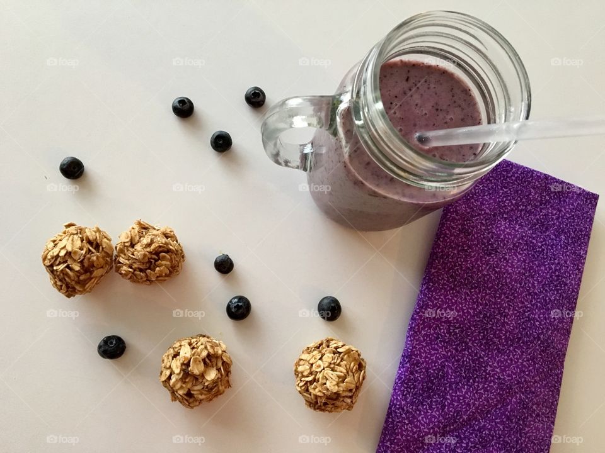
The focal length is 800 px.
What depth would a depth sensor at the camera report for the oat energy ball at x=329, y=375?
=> Roughly 38.5 cm
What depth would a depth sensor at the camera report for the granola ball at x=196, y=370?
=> Roughly 38.2 cm
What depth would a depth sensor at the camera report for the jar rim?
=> Roughly 31.7 cm
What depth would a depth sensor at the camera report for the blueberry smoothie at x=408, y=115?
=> Roughly 34.8 cm
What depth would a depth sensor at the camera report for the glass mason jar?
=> Roughly 32.6 cm
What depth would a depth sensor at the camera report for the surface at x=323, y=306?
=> Roughly 41.4 cm
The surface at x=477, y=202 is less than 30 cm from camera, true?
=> No
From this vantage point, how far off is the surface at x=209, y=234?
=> Roughly 42.0 cm
